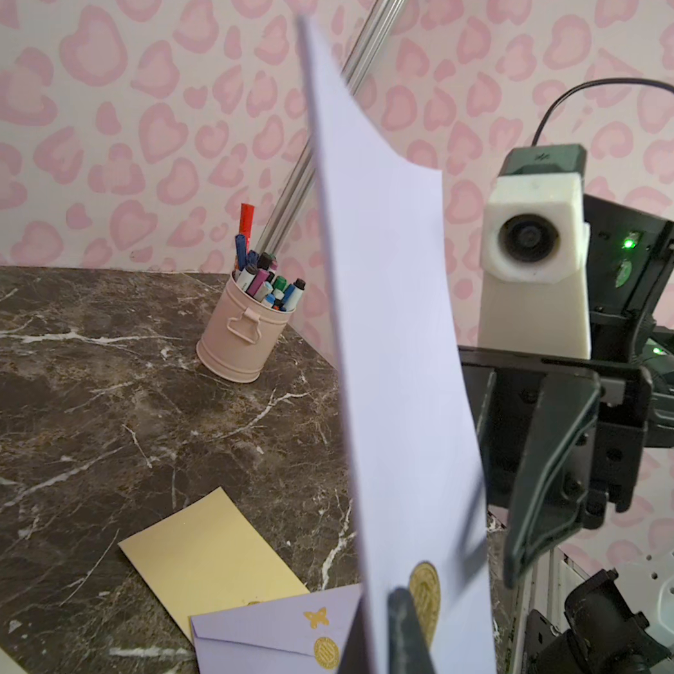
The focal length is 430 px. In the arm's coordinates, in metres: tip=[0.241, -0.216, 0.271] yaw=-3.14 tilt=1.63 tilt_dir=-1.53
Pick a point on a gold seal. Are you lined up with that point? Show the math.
Gold seal: at (423, 582)
Where the gripper would land, going straight down: below the image
Gap right in the image: about 0.003 m
Gap up in the image: about 0.002 m
Image right, in the arm's axes = (cos(yaw), sin(yaw)) = (cos(-3.14), sin(-3.14)) = (-1.000, -0.002)
Image up, in the arm's axes = (-sin(yaw), cos(yaw)) = (0.002, -1.000)
Move = gap right * image right + gap up * image up = 0.003 * (-1.000, -0.002) + 0.002 * (0.002, -1.000) = (-0.003, -0.002) m
Target = tip + move = (0.241, -0.216) + (-0.003, -0.002) = (0.238, -0.218) m
Length of the move = sqrt((-0.003)^2 + (-0.002)^2) = 0.004 m
Lined up (within 0.02 m)? 0.004 < 0.02, so yes
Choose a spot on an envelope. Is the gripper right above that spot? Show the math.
Envelope: at (268, 649)
Where the gripper would land, going straight down: below the image
Gap right in the image: about 0.055 m
Gap up in the image: about 0.166 m
Image right, in the arm's axes = (cos(yaw), sin(yaw)) = (cos(-3.14), sin(-3.14)) = (-1.000, -0.002)
Image up, in the arm's axes = (-sin(yaw), cos(yaw)) = (0.002, -1.000)
Move = gap right * image right + gap up * image up = 0.055 * (-1.000, -0.002) + 0.166 * (0.002, -1.000) = (-0.055, -0.166) m
Target = tip + move = (0.241, -0.216) + (-0.055, -0.166) = (0.186, -0.382) m
Length of the move = sqrt((-0.055)^2 + (-0.166)^2) = 0.175 m
Lined up (within 0.02 m)? 0.175 >= 0.02, so no
